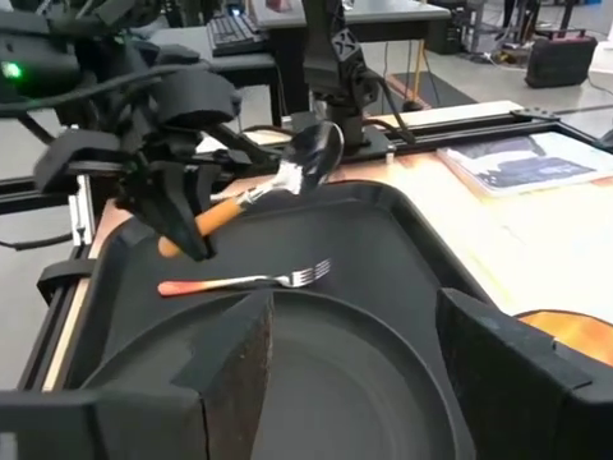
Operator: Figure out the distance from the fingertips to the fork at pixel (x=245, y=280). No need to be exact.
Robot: 32cm.
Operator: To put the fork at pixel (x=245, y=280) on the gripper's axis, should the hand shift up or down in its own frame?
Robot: Down.
